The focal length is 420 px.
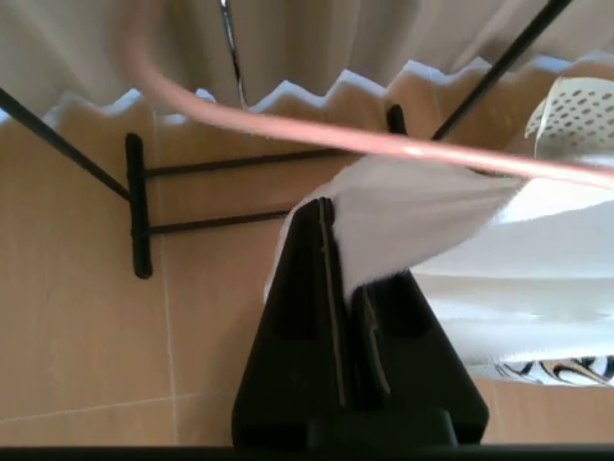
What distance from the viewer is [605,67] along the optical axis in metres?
1.322

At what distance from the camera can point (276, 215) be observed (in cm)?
116.3

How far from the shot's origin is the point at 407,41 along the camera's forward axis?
105.1 cm

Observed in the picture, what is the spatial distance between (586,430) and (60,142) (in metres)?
1.362

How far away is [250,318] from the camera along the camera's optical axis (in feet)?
3.600

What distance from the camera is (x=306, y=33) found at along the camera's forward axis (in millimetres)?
1021

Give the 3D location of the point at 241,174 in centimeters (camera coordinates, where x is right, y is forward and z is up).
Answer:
(-19.1, 119.5, 16.0)

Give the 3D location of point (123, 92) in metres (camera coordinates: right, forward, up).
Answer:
(-0.504, 1.126, 0.377)

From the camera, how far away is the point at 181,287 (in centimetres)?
110.8

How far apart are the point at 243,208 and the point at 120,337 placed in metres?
0.467

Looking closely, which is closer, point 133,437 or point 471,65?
point 133,437

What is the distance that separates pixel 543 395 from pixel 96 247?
1.246 meters

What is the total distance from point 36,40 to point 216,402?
0.920m

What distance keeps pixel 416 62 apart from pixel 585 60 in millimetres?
541

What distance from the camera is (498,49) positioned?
1.164 m

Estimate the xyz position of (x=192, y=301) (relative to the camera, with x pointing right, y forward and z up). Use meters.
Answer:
(-0.306, 1.099, -0.188)

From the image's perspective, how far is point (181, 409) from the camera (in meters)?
1.027

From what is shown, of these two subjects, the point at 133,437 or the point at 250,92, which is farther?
the point at 250,92

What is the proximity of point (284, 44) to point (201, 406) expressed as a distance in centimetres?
92.6

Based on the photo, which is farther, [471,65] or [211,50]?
[471,65]

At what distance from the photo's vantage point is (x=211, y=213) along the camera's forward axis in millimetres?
1163
